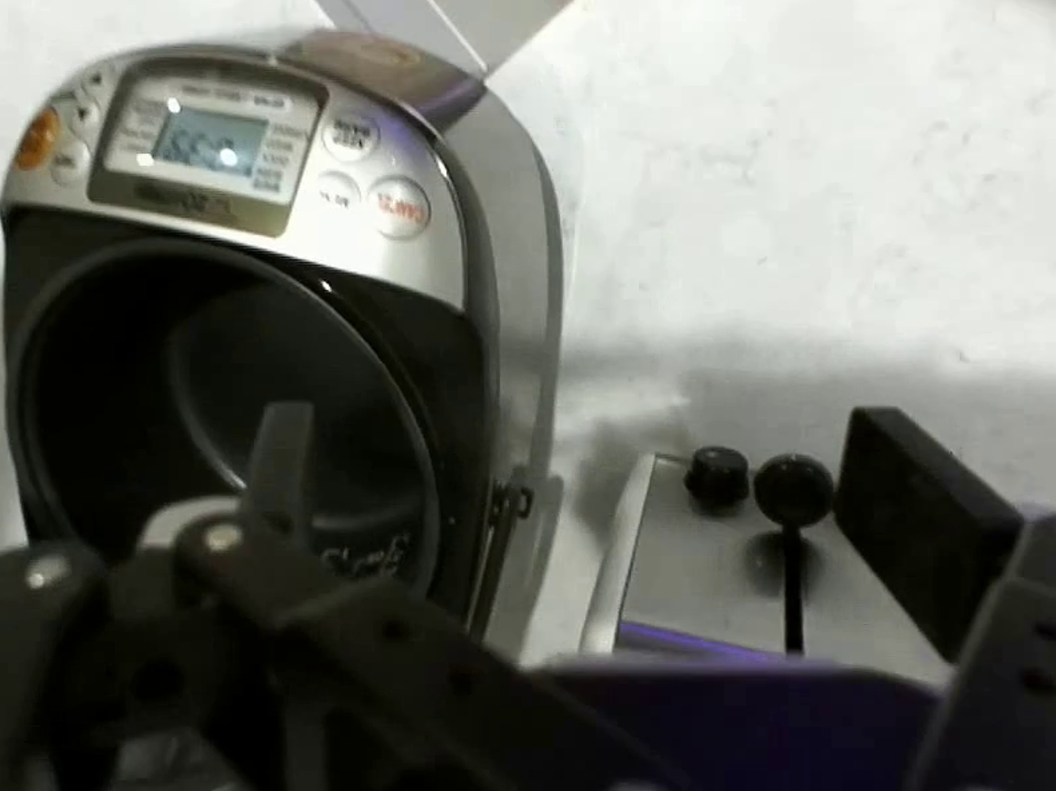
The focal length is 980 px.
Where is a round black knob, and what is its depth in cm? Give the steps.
Location: (794, 483)
Endpoints: (794, 454), (794, 528)
Span in the image = 528 - 454 = 74 px
Real span ~ 3.1 cm
Depth = focal length * real span / span in the image = 980 * 3.1 / 74 = 41.1 cm
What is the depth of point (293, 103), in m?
0.36
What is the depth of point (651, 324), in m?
0.50
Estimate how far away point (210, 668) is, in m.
0.12
